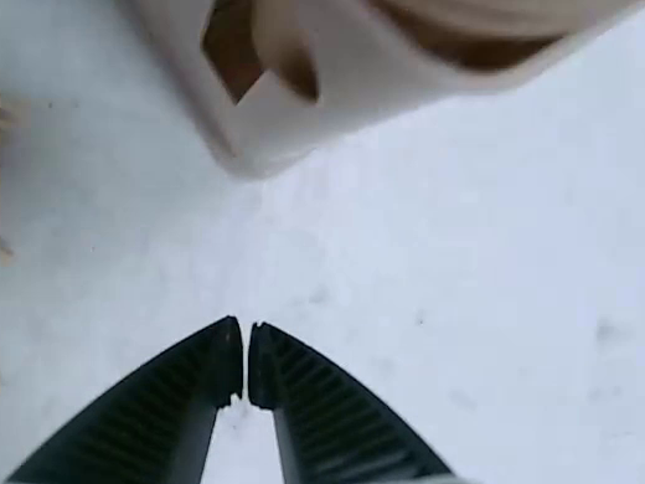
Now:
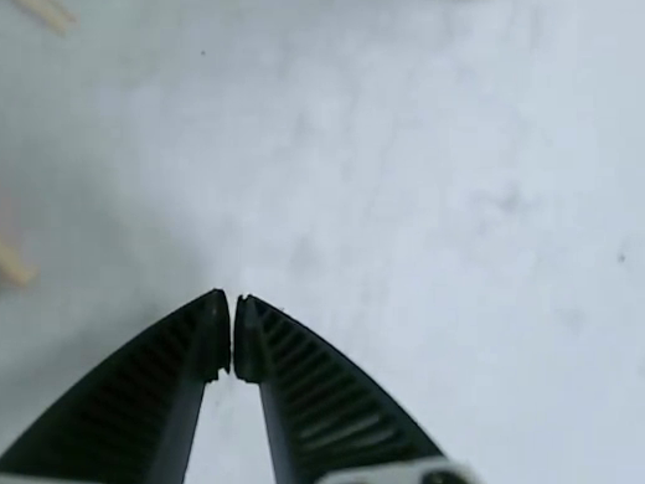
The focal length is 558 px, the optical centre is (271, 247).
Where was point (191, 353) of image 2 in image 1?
on the gripper
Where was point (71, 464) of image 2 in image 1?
on the gripper
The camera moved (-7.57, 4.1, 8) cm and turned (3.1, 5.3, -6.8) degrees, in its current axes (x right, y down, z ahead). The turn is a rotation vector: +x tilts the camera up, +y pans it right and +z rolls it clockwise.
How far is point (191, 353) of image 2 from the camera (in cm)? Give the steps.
Match in image 1: it moves with the camera, so can't triangulate
Depth ~ 11.3 cm
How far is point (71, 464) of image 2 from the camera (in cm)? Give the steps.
Match in image 1: it moves with the camera, so can't triangulate
Depth ~ 8.5 cm
